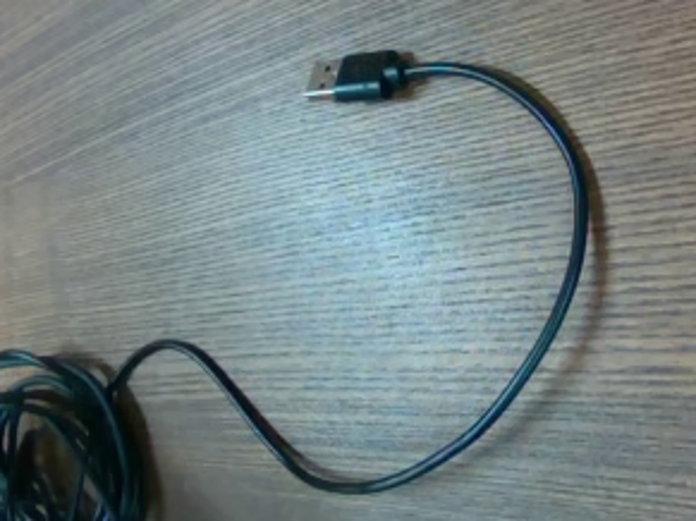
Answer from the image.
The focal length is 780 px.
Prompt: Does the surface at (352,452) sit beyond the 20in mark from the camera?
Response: no

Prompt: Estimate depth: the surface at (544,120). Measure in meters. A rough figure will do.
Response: 0.20

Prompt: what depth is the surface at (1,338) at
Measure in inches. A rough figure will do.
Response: 15

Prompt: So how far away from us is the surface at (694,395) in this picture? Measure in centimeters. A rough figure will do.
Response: 18

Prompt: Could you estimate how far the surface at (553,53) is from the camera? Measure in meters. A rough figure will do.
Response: 0.20

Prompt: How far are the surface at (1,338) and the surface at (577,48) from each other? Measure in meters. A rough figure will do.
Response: 0.30

